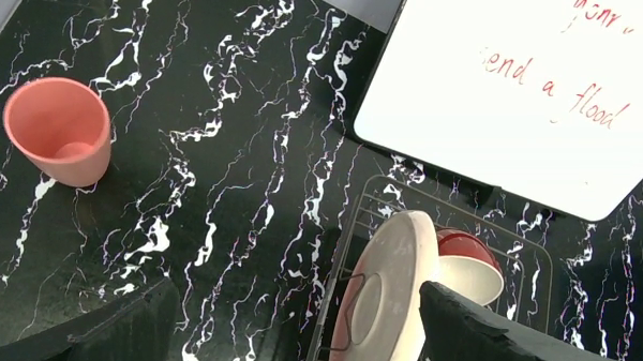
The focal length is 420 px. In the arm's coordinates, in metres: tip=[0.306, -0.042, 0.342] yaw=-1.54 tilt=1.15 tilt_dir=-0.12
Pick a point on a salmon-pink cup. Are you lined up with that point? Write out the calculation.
Salmon-pink cup: at (59, 130)
Where the gripper would land if lowered straight down: (205, 325)
Gap right in the image ≈ -0.159 m
Gap up in the image ≈ 0.185 m
Image right, in the arm's axes = (cos(yaw), sin(yaw)) = (cos(-1.54), sin(-1.54)) = (0.031, -1.000)
Image up, in the arm's axes = (-sin(yaw), cos(yaw)) = (1.000, 0.031)
Move = gap right * image right + gap up * image up = -0.159 * (0.031, -1.000) + 0.185 * (1.000, 0.031) = (0.180, 0.165) m
Target = tip + move = (0.306, -0.042) + (0.180, 0.165) = (0.486, 0.123) m
Distance to move = sqrt(0.180^2 + 0.165^2) = 0.244 m
Lined up (within 0.02 m)? 0.244 >= 0.02, so no
